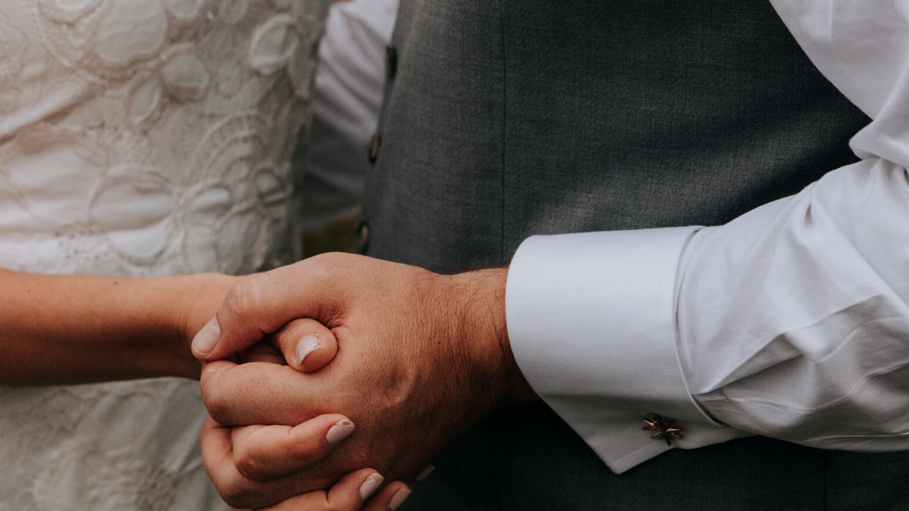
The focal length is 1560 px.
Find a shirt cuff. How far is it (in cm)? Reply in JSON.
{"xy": [606, 338], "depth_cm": 57.0}
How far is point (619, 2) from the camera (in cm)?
58.0
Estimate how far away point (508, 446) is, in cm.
65.6
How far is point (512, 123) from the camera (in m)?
0.609
